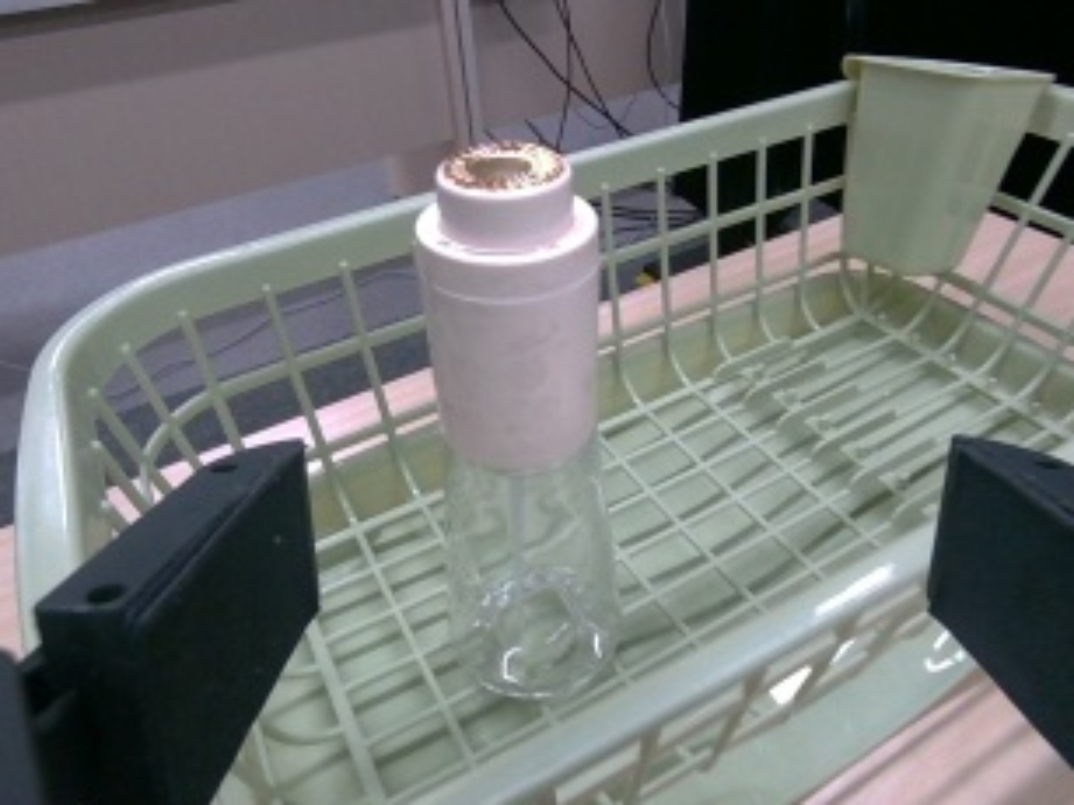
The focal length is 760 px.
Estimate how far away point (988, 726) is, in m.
0.283
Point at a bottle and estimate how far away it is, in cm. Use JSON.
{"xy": [509, 229], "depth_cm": 16.5}
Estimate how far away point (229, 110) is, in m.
1.322
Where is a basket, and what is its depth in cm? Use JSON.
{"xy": [802, 365], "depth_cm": 40.0}
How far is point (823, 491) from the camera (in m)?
0.339
